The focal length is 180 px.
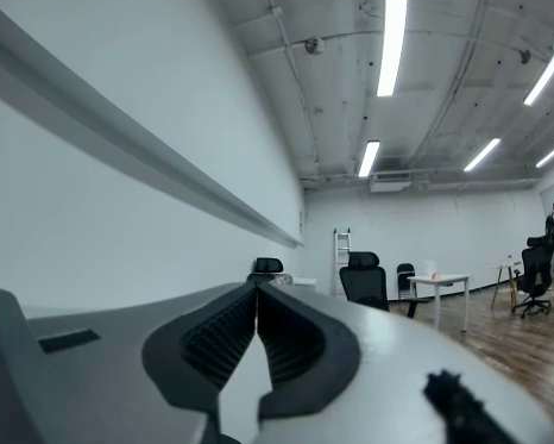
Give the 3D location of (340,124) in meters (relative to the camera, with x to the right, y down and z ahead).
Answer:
(1.173, -1.699, 2.833)

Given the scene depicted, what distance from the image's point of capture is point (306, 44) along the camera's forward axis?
1221mm

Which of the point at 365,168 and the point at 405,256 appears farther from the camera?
the point at 405,256

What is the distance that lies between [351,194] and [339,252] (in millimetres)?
1638

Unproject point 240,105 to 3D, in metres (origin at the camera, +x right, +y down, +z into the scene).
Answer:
(-0.312, -1.034, 1.363)

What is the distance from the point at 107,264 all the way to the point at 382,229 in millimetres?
5174

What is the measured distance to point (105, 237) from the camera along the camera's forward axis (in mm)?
535

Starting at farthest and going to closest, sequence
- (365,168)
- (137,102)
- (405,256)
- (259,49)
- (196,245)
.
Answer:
(405,256)
(365,168)
(259,49)
(196,245)
(137,102)

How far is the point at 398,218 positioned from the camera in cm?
433.4

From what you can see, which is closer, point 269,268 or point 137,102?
point 137,102

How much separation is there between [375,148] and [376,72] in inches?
46.63

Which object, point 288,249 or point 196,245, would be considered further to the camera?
point 288,249

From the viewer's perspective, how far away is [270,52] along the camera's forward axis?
1430mm

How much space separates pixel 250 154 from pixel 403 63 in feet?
8.09

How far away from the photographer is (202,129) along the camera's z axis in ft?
2.96

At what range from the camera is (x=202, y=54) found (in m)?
0.81

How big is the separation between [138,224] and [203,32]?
1.36 m

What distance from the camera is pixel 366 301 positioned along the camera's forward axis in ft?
4.88

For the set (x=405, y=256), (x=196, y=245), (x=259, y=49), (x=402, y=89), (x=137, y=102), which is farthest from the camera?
(x=405, y=256)

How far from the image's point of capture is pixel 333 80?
78.15 inches

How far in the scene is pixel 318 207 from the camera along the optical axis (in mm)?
5082

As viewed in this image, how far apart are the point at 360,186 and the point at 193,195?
483.5 cm

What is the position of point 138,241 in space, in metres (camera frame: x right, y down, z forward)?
(-0.629, 0.108, 0.692)
